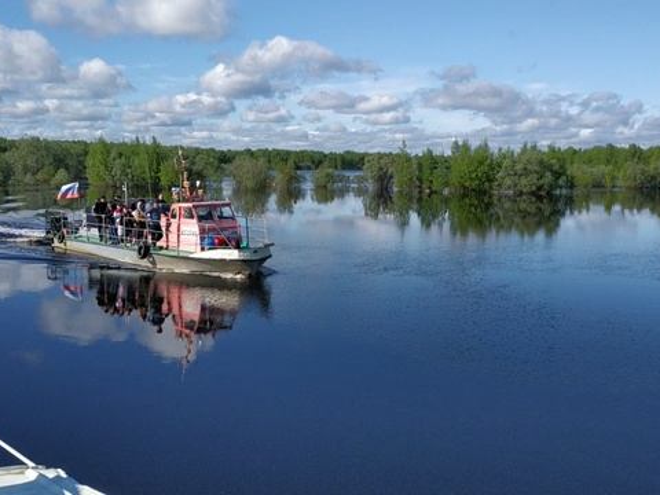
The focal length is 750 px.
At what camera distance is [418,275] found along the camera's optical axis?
30.4 m

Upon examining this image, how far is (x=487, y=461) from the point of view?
39.8 ft

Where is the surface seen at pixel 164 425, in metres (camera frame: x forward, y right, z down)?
(13.63, -2.99, 3.22)

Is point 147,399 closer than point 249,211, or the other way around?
point 147,399

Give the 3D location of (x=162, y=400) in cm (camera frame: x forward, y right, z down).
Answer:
(1500, -331, 305)

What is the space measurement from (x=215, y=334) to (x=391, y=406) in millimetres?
7495

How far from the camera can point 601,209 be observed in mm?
74907

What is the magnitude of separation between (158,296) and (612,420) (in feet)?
54.1

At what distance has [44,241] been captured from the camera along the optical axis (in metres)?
36.6

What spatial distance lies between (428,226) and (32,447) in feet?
142

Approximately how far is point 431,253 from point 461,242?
18.8ft

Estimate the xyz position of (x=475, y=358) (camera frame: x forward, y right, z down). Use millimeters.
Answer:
(17909, 3509, 2677)

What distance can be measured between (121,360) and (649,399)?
38.8 ft

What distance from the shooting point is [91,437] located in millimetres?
13054

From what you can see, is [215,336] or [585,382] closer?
[585,382]

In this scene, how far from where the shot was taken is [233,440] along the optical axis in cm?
1294

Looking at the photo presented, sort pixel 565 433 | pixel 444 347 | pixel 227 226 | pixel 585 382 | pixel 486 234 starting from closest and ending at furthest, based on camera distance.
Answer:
pixel 565 433 < pixel 585 382 < pixel 444 347 < pixel 227 226 < pixel 486 234

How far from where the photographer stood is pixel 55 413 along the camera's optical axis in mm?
14290

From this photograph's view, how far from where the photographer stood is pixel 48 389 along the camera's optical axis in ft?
51.3

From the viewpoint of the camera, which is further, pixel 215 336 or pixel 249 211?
pixel 249 211

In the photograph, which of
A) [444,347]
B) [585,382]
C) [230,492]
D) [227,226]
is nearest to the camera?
[230,492]

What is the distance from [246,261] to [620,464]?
59.3ft

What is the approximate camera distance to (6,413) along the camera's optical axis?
14.3 meters
